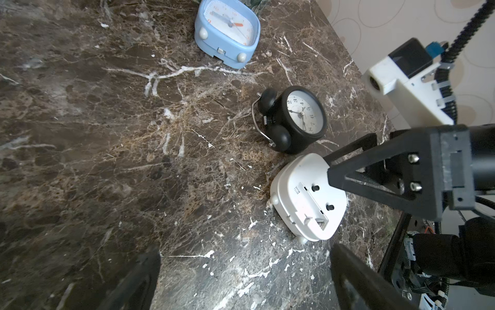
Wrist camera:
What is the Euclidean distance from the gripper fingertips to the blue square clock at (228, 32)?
Looks like 25.7 cm.
